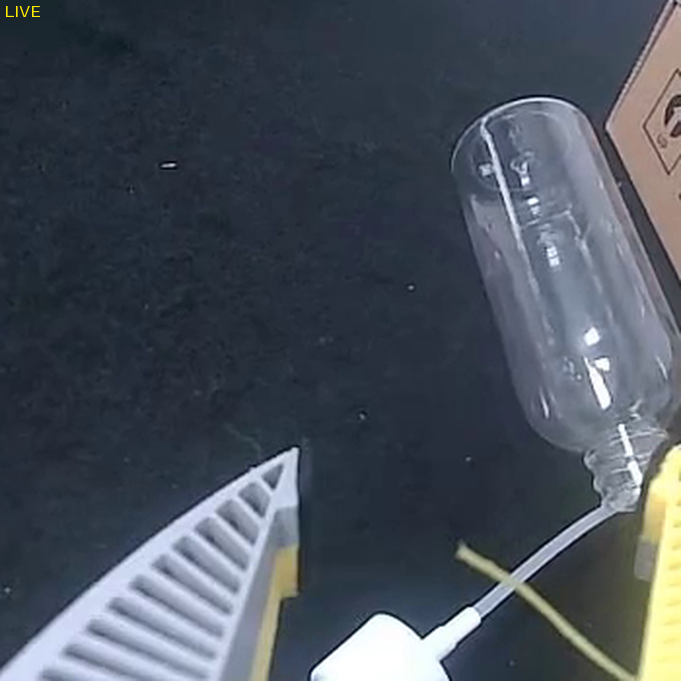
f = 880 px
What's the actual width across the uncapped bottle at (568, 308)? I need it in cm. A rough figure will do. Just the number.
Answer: 4
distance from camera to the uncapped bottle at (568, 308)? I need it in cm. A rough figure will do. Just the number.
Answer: 22
